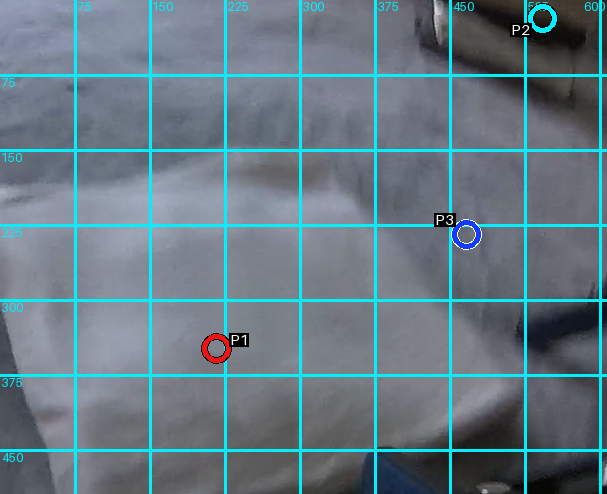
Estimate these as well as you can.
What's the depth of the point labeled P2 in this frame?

24.6in

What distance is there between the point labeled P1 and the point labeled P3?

8.0in

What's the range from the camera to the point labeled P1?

7.9in

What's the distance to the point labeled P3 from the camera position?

14.0in

